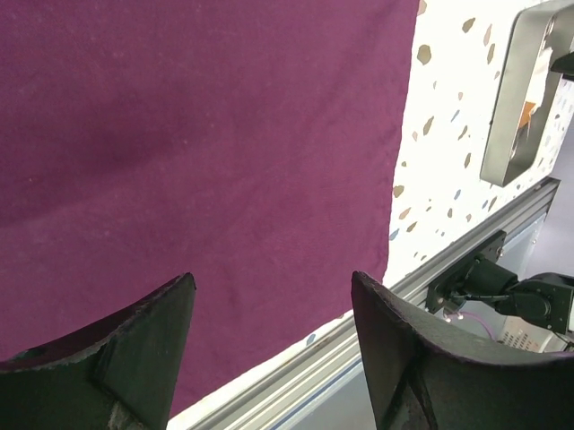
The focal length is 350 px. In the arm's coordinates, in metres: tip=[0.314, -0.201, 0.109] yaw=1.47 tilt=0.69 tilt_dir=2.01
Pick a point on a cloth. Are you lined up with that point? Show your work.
Cloth: at (213, 141)
Going straight down, the gripper lands at: (189, 195)
Offset right in the picture ≈ 0.019 m
Offset up in the picture ≈ 0.031 m
Picture right, in the arm's axes = (cos(yaw), sin(yaw)) = (cos(1.47), sin(1.47)) = (0.101, 0.995)
Picture up, in the arm's axes = (-sin(yaw), cos(yaw)) = (-0.995, 0.101)
Move = offset right × picture right + offset up × picture up = 0.019 × (0.101, 0.995) + 0.031 × (-0.995, 0.101) = (-0.029, 0.022) m
New position = tip + move = (0.314, -0.201) + (-0.029, 0.022) = (0.285, -0.179) m
Length of the move = √((-0.029)² + 0.022²) = 0.036 m
Lined up (within 0.02 m)? 0.036 ≥ 0.02, so no
